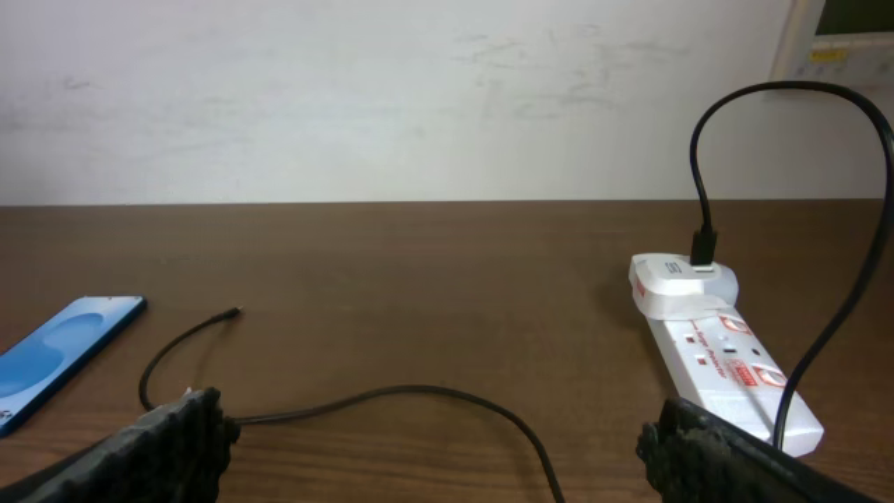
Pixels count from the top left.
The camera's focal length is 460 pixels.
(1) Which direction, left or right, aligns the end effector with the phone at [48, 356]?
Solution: left
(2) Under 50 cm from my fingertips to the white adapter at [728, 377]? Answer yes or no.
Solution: yes
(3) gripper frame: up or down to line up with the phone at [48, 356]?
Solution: down
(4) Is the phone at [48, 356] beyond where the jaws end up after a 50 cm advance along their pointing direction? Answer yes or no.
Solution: no
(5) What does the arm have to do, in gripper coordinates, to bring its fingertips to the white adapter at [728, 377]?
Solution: 18.3 cm to the right / 12.5 cm down / 16.0 cm forward
